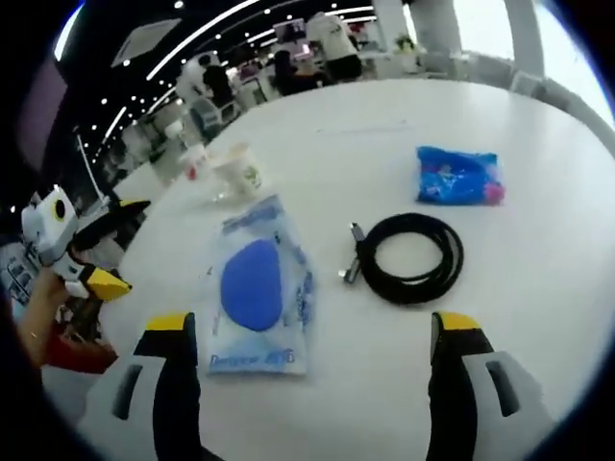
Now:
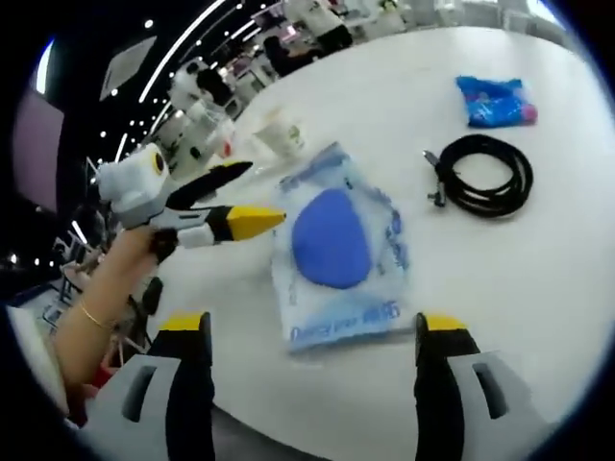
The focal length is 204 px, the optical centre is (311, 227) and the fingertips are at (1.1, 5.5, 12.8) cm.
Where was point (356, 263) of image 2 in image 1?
[267, 311]
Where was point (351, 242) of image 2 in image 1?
[266, 293]
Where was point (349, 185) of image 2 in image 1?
[277, 240]
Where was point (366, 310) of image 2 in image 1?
[268, 352]
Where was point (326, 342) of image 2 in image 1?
[235, 371]
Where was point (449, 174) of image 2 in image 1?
[368, 253]
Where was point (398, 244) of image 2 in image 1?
[304, 302]
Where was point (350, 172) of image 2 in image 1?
[281, 227]
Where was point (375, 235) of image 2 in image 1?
[289, 290]
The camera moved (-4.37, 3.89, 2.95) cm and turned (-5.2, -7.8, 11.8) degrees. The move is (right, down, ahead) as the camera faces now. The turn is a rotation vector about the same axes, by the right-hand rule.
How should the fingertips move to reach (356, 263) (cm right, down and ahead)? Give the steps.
Same point in image 1: (267, 311)
Lens distortion: too large to triangulate
Depth ≈ 16.2 cm
Right of the camera = (x − centre x) × depth ÷ focal length = (356 − 311) × 16.2 ÷ 204 = 3.6 cm
Down from the camera = (y − centre y) × depth ÷ focal length = (263 − 227) × 16.2 ÷ 204 = 2.9 cm
From the fingertips = (right, down, depth) − fingertips = (3.6, 2.9, 16.2) − (1.1, 5.5, 12.8) = (2.5, -2.6, 3.4) cm
Would the fingertips close on that exact spot? no
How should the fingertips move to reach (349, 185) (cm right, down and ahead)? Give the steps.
Same point in image 1: (277, 240)
Lens distortion: small
With the camera's turn undone = (277, 240) rotated by (5.2, 7.8, -11.8) degrees = (306, 225)
Parallax in x = 306 − 349 = -43 px
Pixels from centre = 306 − 311 = -5 px
Depth = (focal length × move right − pixels from centre × move ahead) ÷ parallax = (204 × (-4.37) − (-5) × 2.95) ÷ (-43) = (-891.48 − (-14.75)) ÷ (-43) = -876.73 ÷ (-43) = 20.4 cm
Right of the camera = (x − centre x) × depth ÷ focal length = (349 − 311) × 20.4 ÷ 204 = 3.8 cm
Down from the camera = (y − centre y) × depth ÷ focal length = (185 − 227) × 20.4 ÷ 204 = -4.2 cm
From the fingertips = (right, down, depth) − fingertips = (3.8, -4.2, 20.4) − (1.1, 5.5, 12.8) = (2.7, -9.7, 7.6) cm
Would the fingertips close on that exact spot? no
